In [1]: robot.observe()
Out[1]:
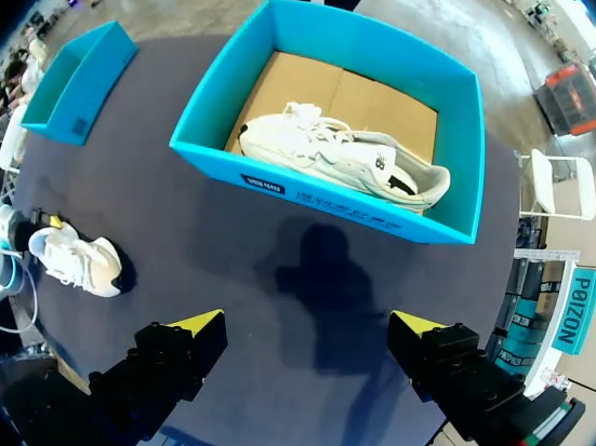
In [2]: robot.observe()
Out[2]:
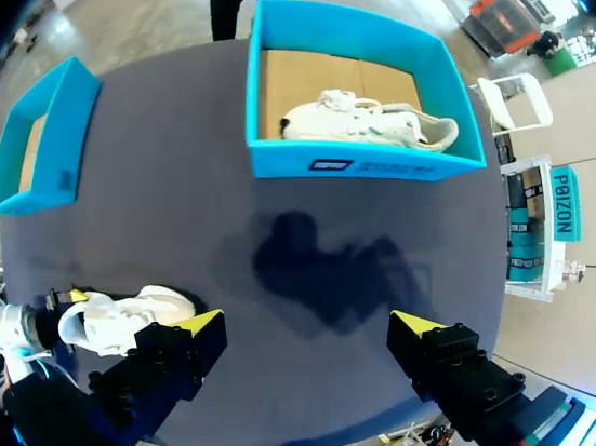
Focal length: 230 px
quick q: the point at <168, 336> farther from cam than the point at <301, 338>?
no
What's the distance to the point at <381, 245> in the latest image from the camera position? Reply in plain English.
I'd estimate 38.7cm.
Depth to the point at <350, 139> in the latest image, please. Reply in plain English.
It's 30.4cm away.
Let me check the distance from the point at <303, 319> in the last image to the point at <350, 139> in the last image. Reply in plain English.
About 29.9cm apart.
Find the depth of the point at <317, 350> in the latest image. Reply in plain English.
Estimated at 36.2cm.
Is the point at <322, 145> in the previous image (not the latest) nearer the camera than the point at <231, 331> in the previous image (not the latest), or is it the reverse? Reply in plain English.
The point at <322, 145> in the previous image (not the latest) sits closer.
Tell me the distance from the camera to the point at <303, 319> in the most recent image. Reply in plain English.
Roughly 36.1cm.
